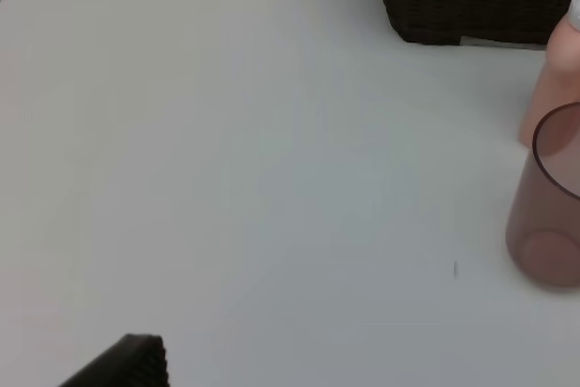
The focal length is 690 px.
Question: Which one's closer to my fingers, the pink bottle at (573, 56) or the dark brown basket at (516, 12)?
Answer: pink bottle

